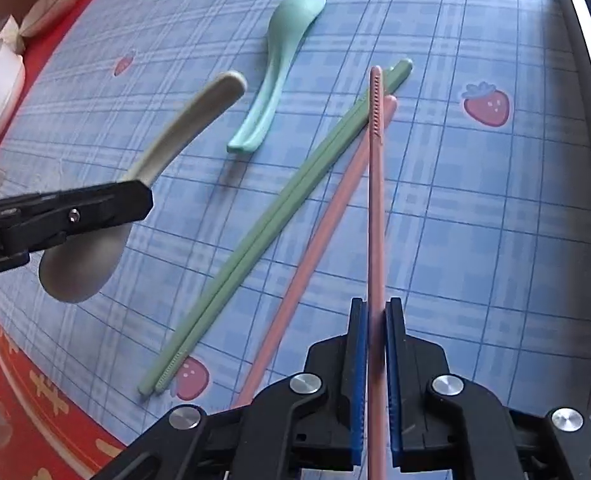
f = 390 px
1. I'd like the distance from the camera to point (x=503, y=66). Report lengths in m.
0.176 m
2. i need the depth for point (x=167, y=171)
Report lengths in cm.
24.3 cm
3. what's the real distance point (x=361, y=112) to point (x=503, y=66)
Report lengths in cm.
8.5 cm
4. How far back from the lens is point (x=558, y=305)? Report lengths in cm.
13.3 cm
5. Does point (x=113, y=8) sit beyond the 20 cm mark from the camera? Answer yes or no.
Yes
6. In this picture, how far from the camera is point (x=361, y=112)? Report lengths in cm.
19.6 cm
